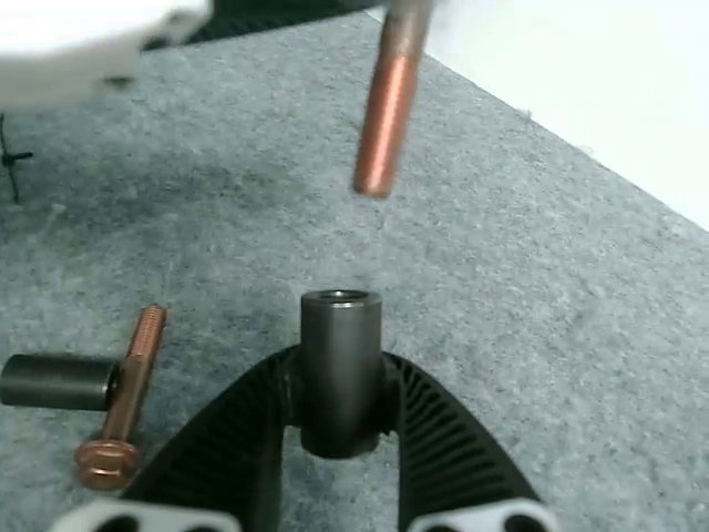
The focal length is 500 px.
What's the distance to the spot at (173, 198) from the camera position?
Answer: 26.4 centimetres or so.
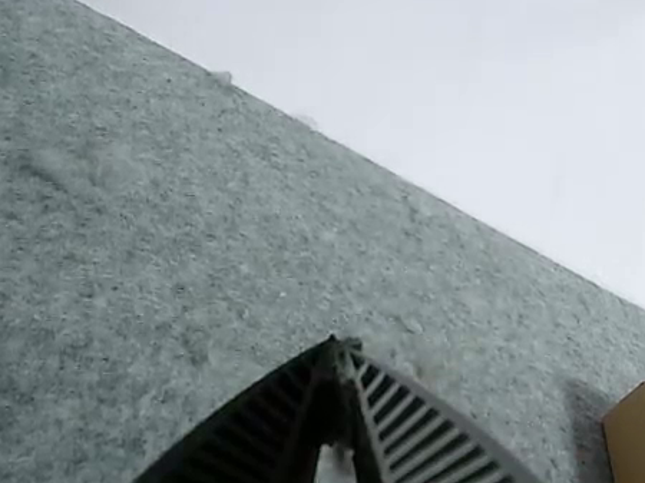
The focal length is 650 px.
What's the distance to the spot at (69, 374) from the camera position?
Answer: 23.2 centimetres or so.
